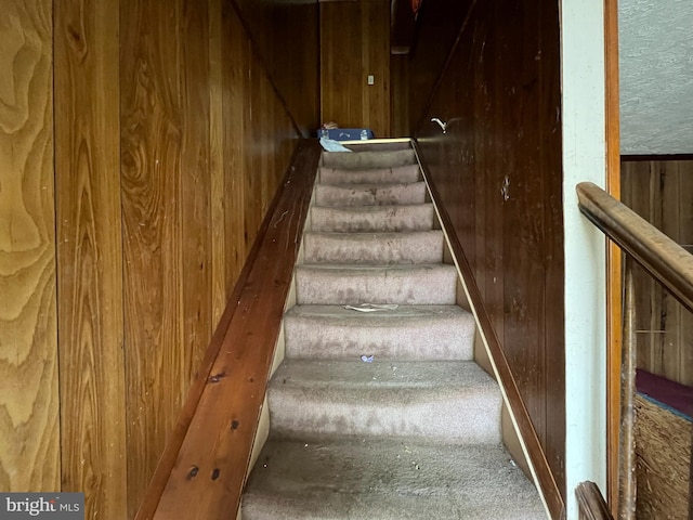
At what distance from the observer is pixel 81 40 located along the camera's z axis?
59 centimetres

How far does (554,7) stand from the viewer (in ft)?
2.55

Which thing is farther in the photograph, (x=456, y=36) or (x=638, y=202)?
(x=638, y=202)

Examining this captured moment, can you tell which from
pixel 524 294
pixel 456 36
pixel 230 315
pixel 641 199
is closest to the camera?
pixel 524 294

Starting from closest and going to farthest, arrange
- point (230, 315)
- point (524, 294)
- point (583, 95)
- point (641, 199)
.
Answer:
point (583, 95) < point (524, 294) < point (230, 315) < point (641, 199)

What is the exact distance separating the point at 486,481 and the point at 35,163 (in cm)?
121

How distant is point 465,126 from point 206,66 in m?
1.04

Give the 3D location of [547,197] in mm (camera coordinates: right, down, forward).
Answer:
(505, -157, 827)

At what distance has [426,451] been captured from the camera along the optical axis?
40.5 inches

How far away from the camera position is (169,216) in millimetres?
852

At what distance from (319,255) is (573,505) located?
137 cm

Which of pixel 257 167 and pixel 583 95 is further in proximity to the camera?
pixel 257 167

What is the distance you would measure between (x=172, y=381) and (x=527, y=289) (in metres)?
1.01

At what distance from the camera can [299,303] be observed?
62.1 inches

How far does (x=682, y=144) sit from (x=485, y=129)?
1870mm

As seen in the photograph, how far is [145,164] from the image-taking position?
0.77 m

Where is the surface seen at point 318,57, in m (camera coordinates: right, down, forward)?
(-0.35, -2.57, 4.18)

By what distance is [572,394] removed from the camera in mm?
773

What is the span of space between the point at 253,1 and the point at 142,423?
1.77 meters

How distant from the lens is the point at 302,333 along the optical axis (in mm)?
1340

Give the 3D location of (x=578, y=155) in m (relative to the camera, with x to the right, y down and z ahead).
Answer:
(0.54, -0.24, 0.76)

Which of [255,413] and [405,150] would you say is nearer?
[255,413]

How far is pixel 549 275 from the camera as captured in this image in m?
0.83
